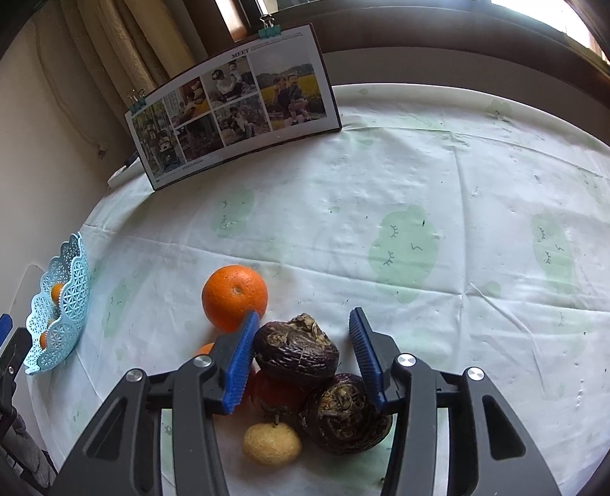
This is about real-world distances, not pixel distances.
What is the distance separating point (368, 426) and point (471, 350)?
0.066m

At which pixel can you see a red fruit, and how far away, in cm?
(277, 390), 9.3 cm

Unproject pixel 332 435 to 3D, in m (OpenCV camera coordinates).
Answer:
(0.011, 0.076, 0.076)

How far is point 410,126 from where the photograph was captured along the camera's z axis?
22.8cm

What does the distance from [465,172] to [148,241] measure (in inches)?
13.10

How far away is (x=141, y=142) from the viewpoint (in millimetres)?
276

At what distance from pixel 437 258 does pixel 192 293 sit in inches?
6.90

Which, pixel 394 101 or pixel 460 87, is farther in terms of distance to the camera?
pixel 460 87

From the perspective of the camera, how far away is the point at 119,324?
0.568 feet

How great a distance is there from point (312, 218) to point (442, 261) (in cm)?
9.8

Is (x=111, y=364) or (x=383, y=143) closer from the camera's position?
(x=111, y=364)

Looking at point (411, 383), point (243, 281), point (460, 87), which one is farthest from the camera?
point (460, 87)

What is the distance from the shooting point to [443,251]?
13.4 centimetres

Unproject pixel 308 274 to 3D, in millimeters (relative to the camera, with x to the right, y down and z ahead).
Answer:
(2, 17, 153)

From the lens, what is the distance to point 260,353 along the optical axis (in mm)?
95

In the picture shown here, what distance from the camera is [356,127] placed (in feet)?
0.827

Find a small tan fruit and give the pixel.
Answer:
(272,443)

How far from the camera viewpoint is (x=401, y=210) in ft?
0.535

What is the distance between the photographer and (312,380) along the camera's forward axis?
90mm
